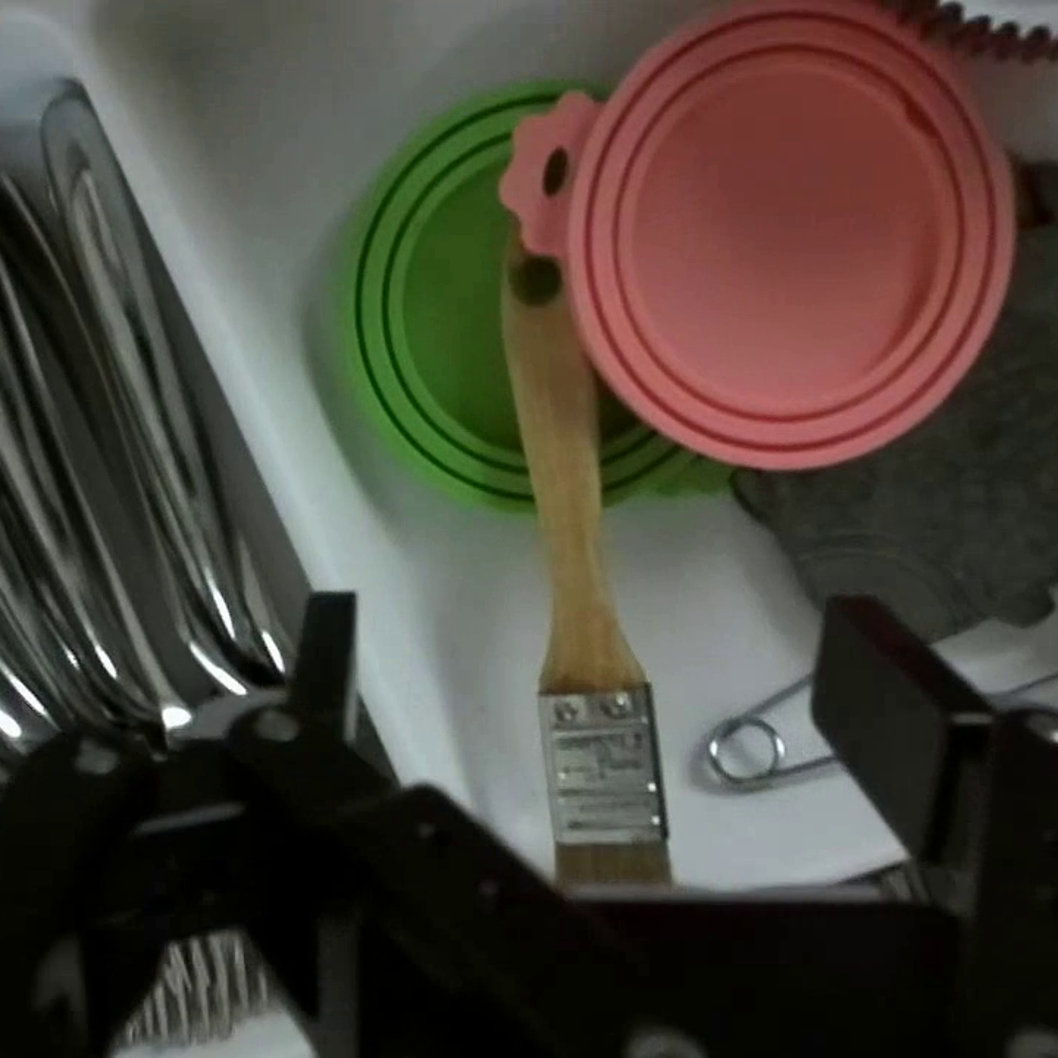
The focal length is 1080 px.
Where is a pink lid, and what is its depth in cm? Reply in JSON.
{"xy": [767, 207], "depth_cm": 20.9}
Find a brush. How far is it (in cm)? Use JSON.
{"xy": [591, 692], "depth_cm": 20.9}
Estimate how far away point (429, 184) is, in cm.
22.4
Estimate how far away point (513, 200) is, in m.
0.210
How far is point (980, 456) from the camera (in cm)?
23.7
